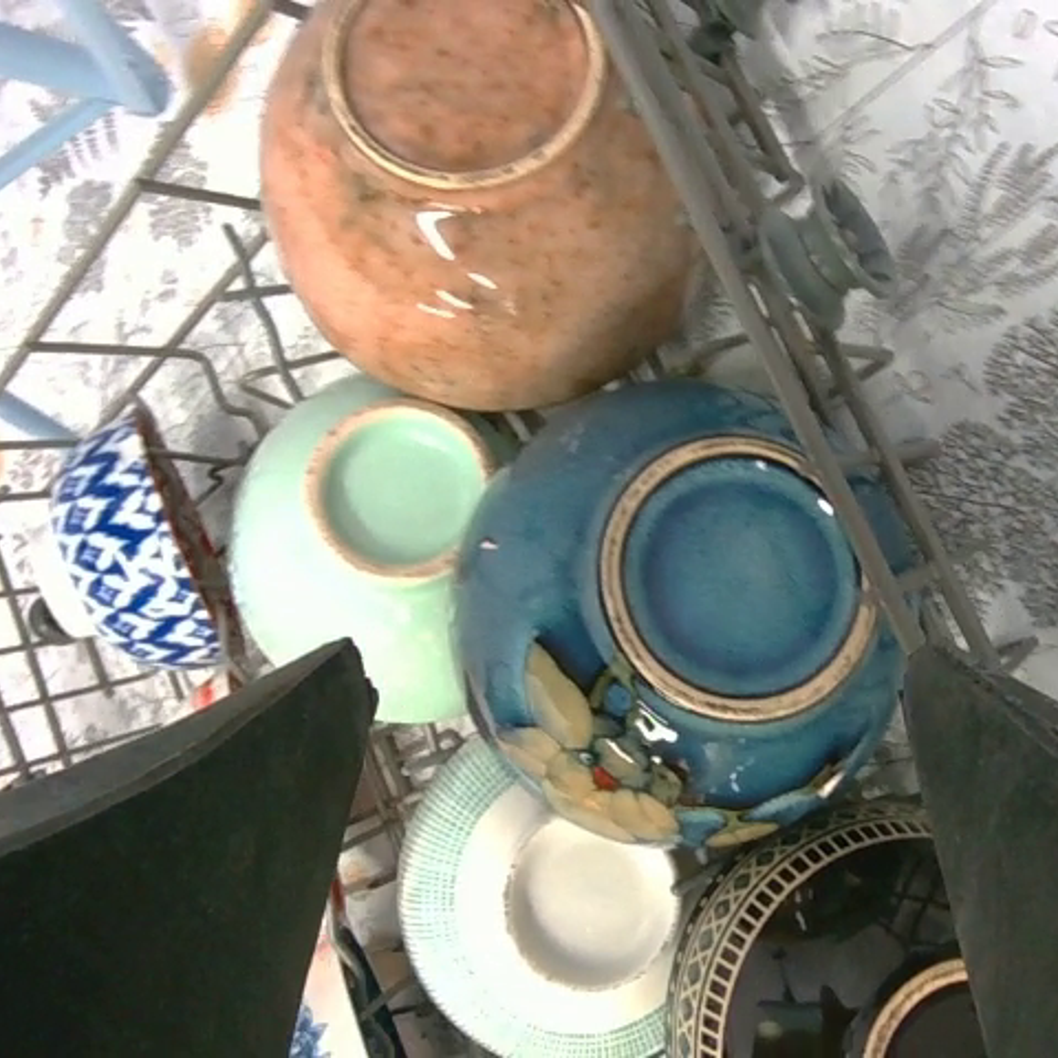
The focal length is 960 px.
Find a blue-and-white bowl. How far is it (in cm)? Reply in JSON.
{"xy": [139, 560], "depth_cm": 33.4}
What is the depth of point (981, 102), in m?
0.251
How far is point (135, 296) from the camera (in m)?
0.487
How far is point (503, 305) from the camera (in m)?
0.220
